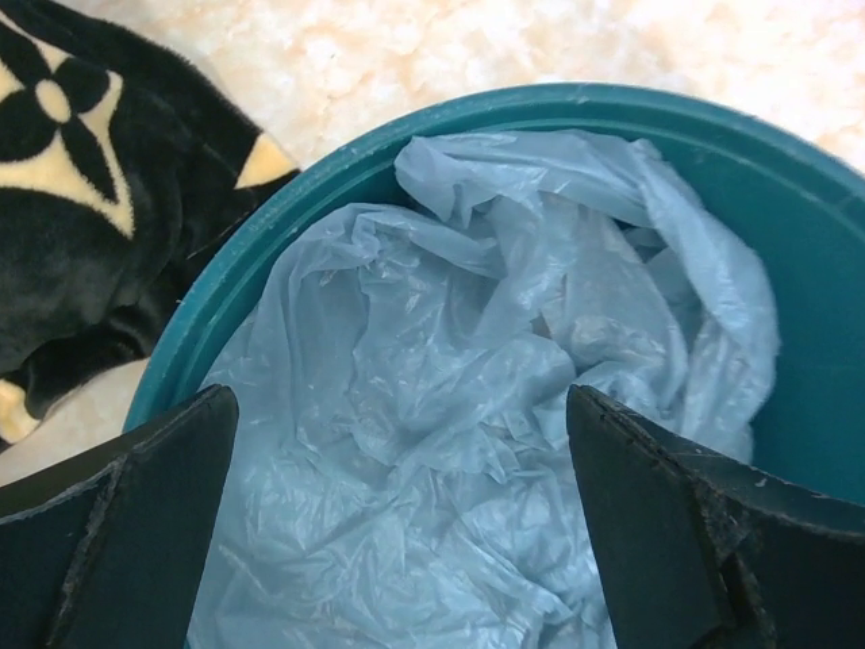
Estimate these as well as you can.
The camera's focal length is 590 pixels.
So is the trash bag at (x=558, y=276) left of the fingers, or right of them? Tell me briefly. Hmm, right.
Report fingertip-to-teal bucket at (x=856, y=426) range. Answer in a sentence. The gap is 6.1in.
Would moving the gripper 1in in its pointing direction leave it still before the trash bag? Yes
